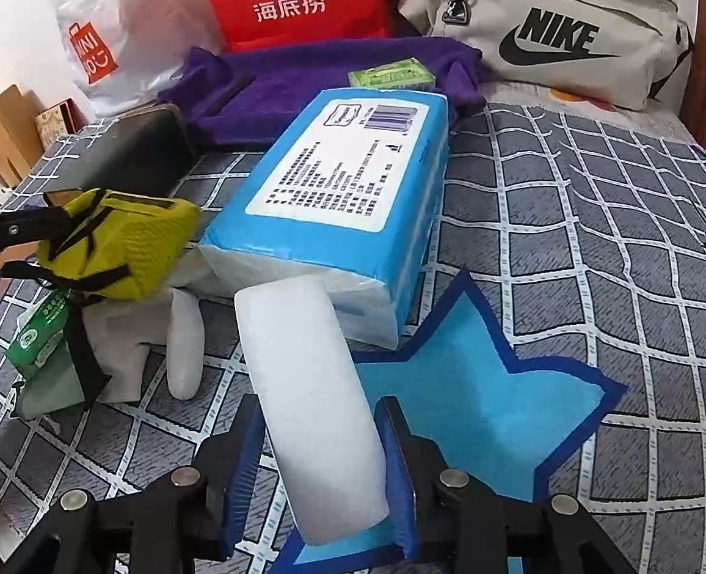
What's the camera depth reading for the white glove at <184, 346>? Report lengths in centimetres. Leave out the unit. 16.4
distance camera the white foam block at <312, 383>
Report lengths in centimetres. Leave out the unit. 10.7
Straight-line distance, the white glove at <184, 346> to the white foam block at <312, 383>? Report lengths in centimetres. Leave out the unit. 8.9
